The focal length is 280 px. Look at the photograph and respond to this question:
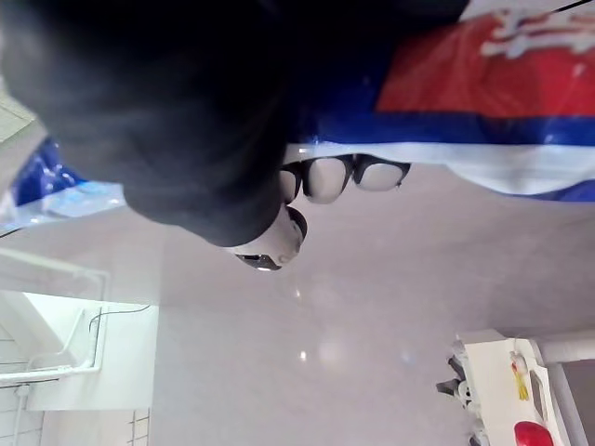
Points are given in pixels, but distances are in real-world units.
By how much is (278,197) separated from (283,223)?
1.4cm

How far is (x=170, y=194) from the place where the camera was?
0.212ft

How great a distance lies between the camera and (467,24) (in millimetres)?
64

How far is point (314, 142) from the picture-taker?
8.1 centimetres

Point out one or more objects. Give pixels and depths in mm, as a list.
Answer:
- tube (464, 120): 70 mm

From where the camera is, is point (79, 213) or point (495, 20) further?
point (79, 213)

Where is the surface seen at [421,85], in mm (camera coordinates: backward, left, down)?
(-71, -34, -37)

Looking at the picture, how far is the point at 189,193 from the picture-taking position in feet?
0.211

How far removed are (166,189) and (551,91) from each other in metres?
0.090

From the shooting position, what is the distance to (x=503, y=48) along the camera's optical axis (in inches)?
2.50

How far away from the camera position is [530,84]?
6.3 centimetres

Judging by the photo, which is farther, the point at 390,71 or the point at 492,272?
the point at 492,272

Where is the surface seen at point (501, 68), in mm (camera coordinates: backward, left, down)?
(-65, -50, -39)

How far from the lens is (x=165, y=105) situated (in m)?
0.046

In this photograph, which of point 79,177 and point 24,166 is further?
point 24,166

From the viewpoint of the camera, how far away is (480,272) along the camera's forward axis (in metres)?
1.157

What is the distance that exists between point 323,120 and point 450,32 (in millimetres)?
35

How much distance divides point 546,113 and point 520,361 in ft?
3.607
